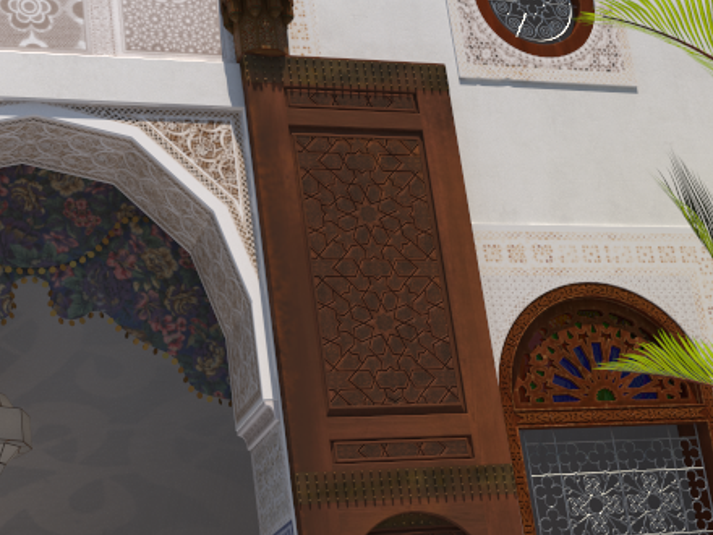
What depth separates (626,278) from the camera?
3.96 m

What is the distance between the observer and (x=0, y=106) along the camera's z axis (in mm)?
3535

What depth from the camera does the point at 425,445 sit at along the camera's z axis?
137 inches

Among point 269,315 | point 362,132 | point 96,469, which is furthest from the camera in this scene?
point 96,469

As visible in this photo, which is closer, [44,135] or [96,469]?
[44,135]

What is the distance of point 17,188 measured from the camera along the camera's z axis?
3.76m

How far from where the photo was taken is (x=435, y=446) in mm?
3498

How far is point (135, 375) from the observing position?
5.83 meters

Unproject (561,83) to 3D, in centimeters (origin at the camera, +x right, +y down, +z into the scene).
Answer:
(58, -52, 416)

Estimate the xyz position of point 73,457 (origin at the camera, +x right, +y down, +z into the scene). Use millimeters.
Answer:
(-1133, 761, 5602)

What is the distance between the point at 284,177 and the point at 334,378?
0.54 metres

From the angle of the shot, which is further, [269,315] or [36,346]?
[36,346]

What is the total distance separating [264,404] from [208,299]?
49cm

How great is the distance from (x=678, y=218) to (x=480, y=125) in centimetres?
63

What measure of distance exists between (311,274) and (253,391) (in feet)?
1.07

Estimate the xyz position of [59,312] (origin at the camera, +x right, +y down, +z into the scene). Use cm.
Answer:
(-77, 12, 367)

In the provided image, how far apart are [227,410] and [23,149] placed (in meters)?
2.39

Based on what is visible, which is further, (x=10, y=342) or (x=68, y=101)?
(x=10, y=342)

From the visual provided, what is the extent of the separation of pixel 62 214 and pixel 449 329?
107cm

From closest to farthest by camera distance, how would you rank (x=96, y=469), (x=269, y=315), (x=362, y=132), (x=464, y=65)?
(x=269, y=315), (x=362, y=132), (x=464, y=65), (x=96, y=469)

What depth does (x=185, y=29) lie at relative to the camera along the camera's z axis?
3.80m

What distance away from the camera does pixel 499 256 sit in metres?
3.85

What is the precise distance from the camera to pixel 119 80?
3.66 metres
